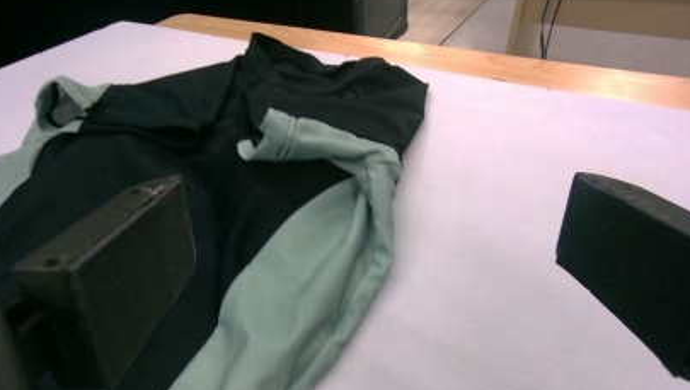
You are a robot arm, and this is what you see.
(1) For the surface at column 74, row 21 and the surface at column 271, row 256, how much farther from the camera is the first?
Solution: 762 millimeters
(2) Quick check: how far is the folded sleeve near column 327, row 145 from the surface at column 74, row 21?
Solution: 1102 millimeters
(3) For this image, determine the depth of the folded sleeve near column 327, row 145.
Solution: 195 millimeters
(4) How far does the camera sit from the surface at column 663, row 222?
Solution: 65 millimeters
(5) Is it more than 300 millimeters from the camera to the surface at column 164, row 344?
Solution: No
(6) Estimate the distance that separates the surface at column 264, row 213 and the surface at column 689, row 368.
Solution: 170 millimeters
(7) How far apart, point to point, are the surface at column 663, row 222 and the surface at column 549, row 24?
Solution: 1480 millimeters
